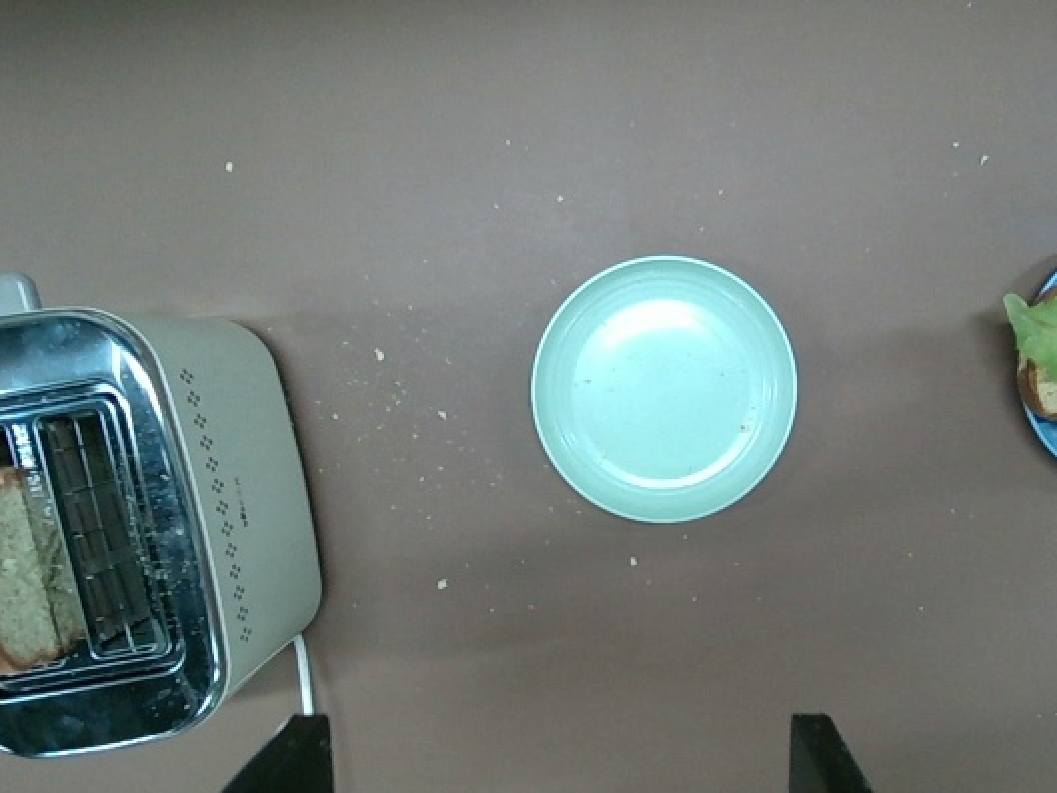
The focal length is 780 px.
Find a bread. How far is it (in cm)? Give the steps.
Position in the image: (27, 619)
Endpoints: (26, 479), (26, 669)
Size in pixels = 669 − 479 = 190 px
Actual size ≈ 9.9 cm
Depth = focal length × actual size ÷ size in pixels = 780 × 9.9 ÷ 190 = 40.6 cm
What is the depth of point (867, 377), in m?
0.604
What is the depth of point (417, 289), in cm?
58.9
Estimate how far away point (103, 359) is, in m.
0.410
